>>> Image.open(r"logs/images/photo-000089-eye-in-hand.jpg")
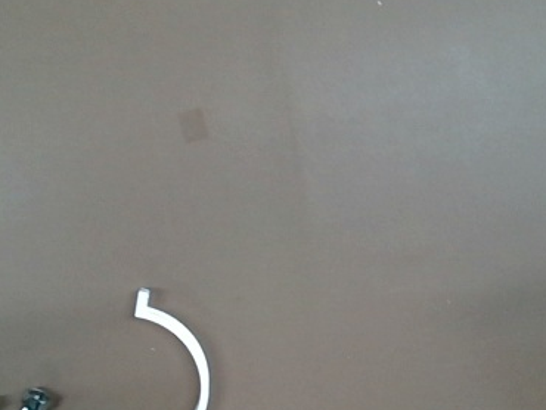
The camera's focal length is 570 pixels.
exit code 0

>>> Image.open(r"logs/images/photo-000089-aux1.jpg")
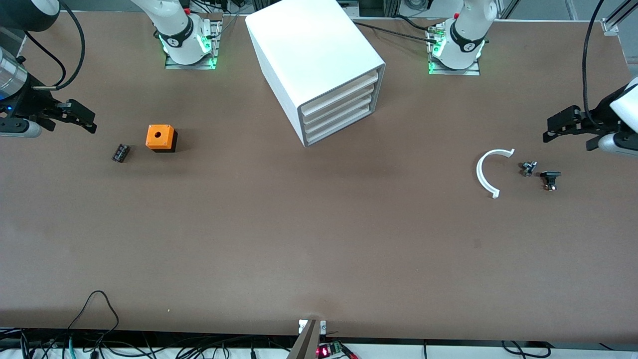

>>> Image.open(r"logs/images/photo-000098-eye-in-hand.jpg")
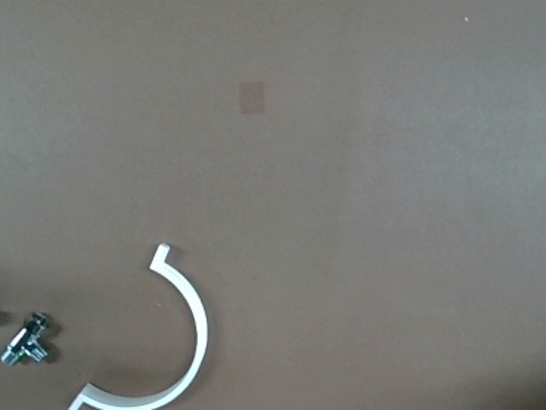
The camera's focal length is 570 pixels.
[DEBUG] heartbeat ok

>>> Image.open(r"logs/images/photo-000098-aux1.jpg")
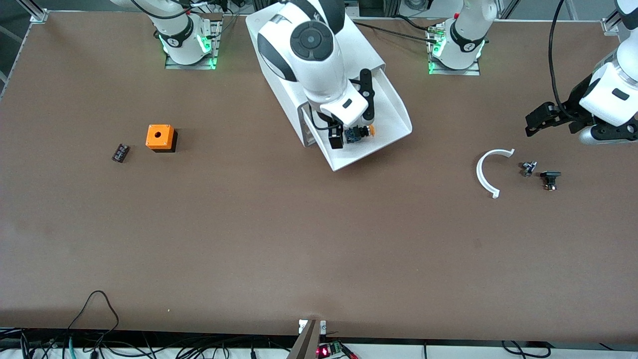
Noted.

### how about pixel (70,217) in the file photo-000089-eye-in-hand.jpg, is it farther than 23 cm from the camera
yep

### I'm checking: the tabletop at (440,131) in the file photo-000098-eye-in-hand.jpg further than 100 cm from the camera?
nope

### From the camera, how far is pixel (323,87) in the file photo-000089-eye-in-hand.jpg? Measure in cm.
57.6 cm

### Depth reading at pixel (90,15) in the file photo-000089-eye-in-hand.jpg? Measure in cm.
55.0 cm

